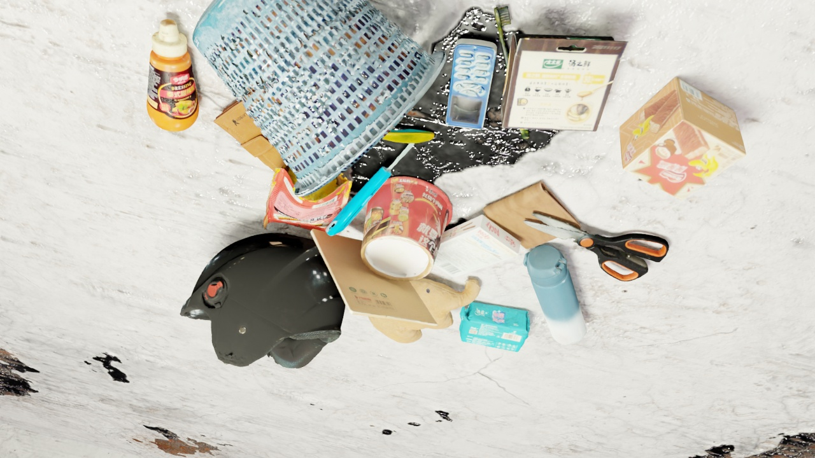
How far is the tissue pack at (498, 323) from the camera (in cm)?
109.9
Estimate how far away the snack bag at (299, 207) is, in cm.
89.1
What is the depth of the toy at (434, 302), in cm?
106.5
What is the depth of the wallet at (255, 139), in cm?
82.2
